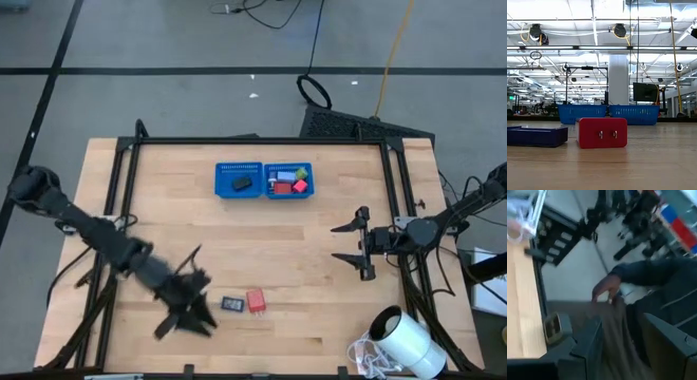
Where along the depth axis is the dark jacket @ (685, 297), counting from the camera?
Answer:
62.1 centimetres.
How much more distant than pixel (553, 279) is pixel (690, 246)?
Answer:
By about 127.0 centimetres.
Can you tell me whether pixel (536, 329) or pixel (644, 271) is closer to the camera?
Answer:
Pixel (536, 329), I think.
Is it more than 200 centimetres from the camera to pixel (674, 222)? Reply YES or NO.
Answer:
YES
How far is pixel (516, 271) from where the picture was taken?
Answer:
About 40.0 centimetres.
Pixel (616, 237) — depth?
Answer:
It's about 311.8 centimetres away.
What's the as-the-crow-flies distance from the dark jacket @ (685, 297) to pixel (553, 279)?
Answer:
Looks like 104.1 centimetres.
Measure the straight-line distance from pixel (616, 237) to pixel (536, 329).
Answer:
Estimated: 294.4 centimetres.
